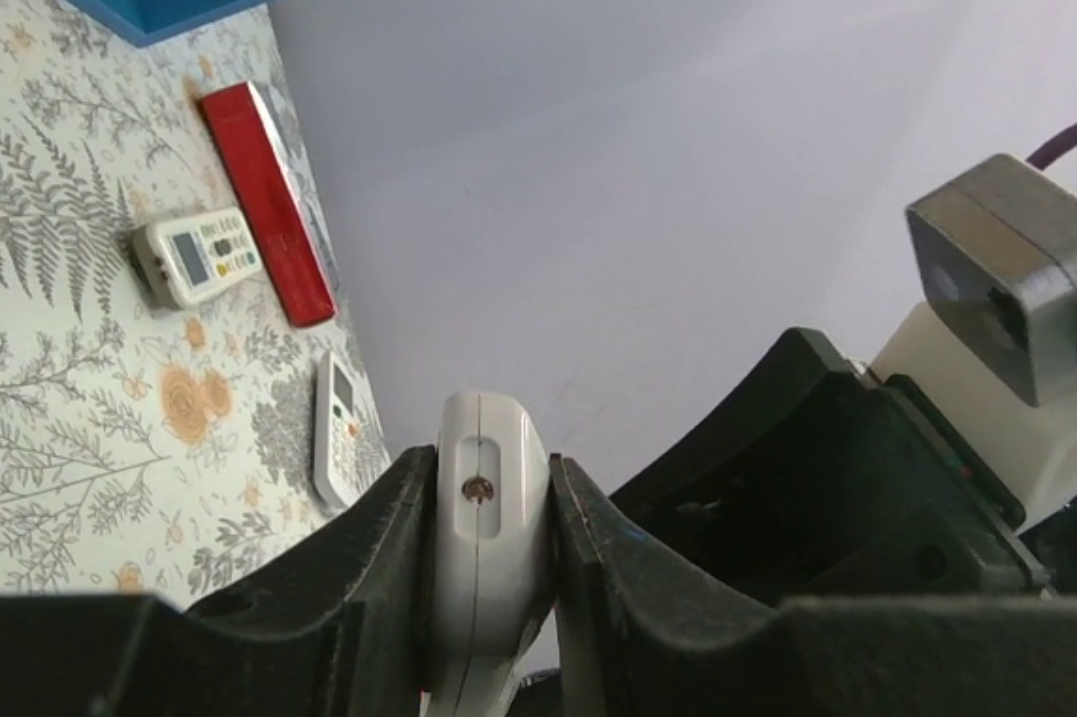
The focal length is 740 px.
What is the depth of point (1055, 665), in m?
0.032
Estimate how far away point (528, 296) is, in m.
0.813
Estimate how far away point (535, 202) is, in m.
0.812
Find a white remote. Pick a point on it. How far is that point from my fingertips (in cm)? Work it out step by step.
Where the fingertips would meet: pixel (492, 472), depth ≈ 14.9 cm
White remote: pixel (198, 254), depth ≈ 43.0 cm
Ahead = object depth - fingertip depth = 43.0 - 14.9 = 28.1 cm
Right of the fingertips ≈ -17.4 cm
Down from the fingertips ≈ -9.3 cm
Straight-line distance = √(ahead² + right² + down²) = √(28.1² + (-17.4)² + (-9.3)²) = 34.3 cm
